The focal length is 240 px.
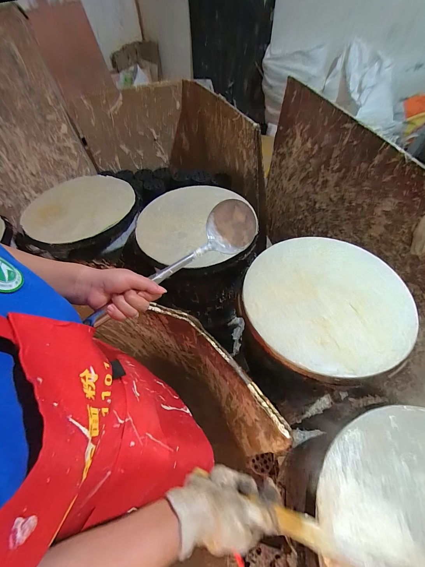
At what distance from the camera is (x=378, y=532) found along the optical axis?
0.34 m

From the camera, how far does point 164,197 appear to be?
0.85m

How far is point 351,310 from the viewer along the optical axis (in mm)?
547

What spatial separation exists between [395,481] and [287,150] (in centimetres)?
136.6

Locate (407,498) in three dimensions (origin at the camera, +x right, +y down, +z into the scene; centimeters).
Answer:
(29.3, 32.2, 36.2)

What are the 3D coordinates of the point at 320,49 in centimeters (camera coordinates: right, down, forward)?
(88.3, -192.1, 198.4)

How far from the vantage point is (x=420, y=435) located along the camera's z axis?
0.41m

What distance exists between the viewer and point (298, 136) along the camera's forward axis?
118.4 centimetres

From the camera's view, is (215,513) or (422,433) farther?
(422,433)

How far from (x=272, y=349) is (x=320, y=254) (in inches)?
12.11

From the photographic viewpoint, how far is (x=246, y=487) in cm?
35.1

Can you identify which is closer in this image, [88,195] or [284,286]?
[284,286]

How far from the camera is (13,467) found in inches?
7.52

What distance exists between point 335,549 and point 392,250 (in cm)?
77.0

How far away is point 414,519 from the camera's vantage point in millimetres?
349

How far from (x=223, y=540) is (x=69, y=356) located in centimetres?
29.4

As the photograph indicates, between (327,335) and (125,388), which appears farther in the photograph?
(327,335)

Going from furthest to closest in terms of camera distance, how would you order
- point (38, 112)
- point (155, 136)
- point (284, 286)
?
point (155, 136), point (38, 112), point (284, 286)

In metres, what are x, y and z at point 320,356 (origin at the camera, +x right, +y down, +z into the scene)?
(0.221, 0.150, 0.497)

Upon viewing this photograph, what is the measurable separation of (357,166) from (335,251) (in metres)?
0.41

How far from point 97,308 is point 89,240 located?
504 millimetres

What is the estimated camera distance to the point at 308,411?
881 mm

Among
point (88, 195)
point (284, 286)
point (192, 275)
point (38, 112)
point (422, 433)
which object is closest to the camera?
point (422, 433)
